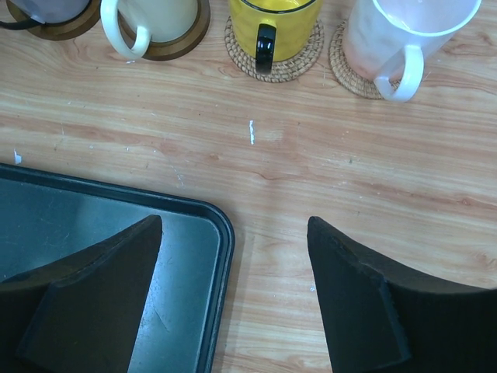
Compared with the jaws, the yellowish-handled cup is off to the right.
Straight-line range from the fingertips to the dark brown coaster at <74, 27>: 316 millimetres.
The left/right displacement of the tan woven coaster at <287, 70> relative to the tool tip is 51 millimetres to the right.
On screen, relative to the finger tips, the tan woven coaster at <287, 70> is higher.
